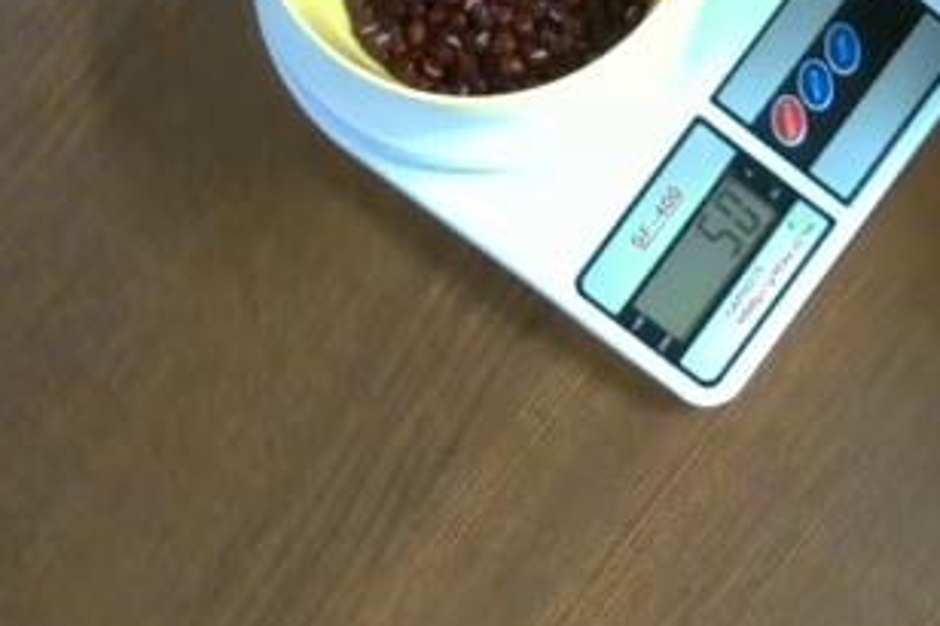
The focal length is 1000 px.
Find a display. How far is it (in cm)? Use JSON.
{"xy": [715, 245], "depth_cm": 31.2}
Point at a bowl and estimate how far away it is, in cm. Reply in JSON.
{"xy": [343, 71], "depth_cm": 25.6}
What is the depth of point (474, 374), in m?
0.331
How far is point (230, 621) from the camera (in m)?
0.328
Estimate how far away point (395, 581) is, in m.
0.327
